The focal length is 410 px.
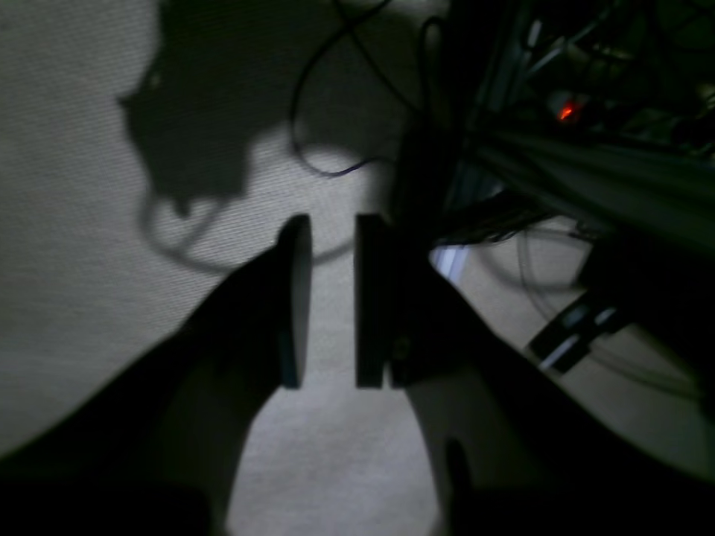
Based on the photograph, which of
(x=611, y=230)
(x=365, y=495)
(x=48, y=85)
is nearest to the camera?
(x=611, y=230)

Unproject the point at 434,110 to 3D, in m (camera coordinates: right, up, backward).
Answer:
(0.121, 0.248, -0.644)

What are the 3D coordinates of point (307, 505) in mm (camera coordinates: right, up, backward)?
(-122, -584, -979)

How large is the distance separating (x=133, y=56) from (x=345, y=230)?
0.41m

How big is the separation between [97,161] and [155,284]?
0.22 m

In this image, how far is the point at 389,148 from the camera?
66.2cm

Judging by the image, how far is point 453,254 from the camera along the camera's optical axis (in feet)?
2.46

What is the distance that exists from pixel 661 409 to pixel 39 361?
1.40 meters

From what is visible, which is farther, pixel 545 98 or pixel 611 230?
pixel 545 98

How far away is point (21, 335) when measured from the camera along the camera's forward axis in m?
0.71

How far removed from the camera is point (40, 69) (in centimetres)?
56.0

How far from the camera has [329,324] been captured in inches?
30.76

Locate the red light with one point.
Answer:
[567,111]

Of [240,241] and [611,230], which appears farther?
[240,241]

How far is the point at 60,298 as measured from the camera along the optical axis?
696 millimetres

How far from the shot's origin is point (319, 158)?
655mm

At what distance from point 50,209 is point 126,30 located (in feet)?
1.00

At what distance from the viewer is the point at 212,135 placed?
2.042 feet
